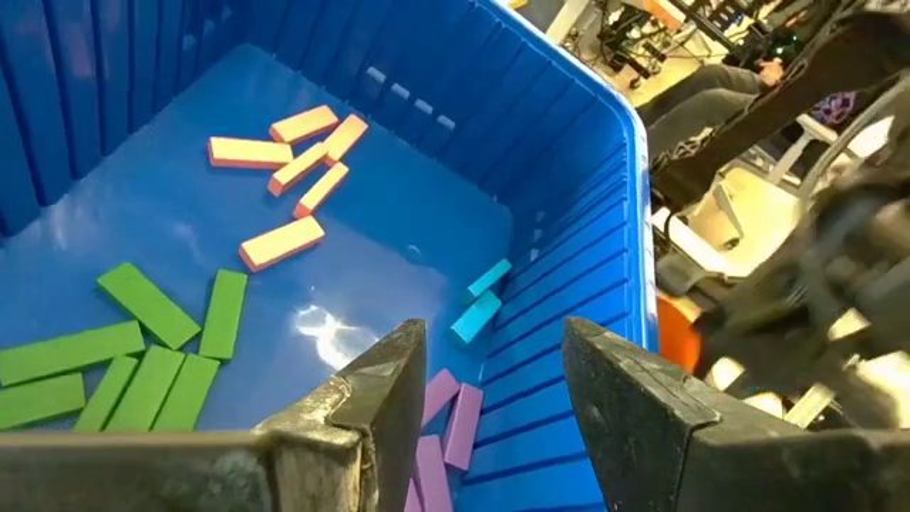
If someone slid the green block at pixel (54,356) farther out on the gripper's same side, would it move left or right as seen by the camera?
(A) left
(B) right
A
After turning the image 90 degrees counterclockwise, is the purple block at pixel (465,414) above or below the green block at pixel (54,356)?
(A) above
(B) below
A
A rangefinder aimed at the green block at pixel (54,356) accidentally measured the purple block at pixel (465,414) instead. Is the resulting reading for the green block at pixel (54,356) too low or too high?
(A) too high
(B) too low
A
